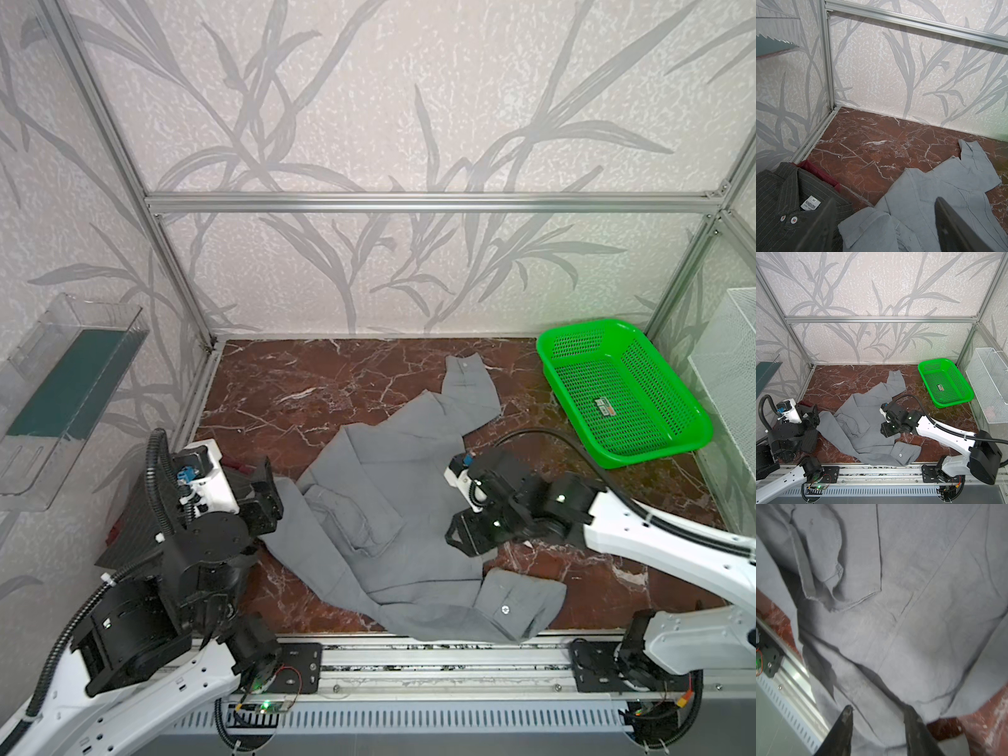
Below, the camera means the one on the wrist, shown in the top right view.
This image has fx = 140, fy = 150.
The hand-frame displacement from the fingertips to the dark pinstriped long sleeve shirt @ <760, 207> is 10.1 in to the left, 7.3 in down and 5.2 in forward.
